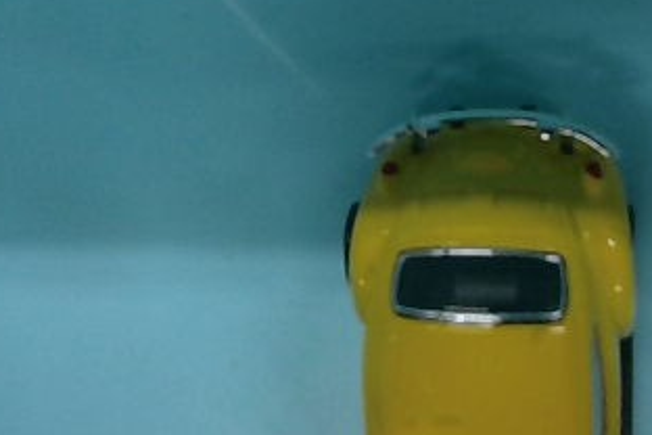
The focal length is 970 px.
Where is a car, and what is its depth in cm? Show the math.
Location: (490, 229)
Edge pixels: (364, 392), (630, 392)
Size in the image = 630 - 364 = 266 px
Physical size ≈ 4.2 cm
Depth = focal length · physical size / size in the image = 970 · 4.2 / 266 = 15.3 cm
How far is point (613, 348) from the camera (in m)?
0.149
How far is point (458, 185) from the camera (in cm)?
14.6
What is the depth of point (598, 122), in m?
0.166
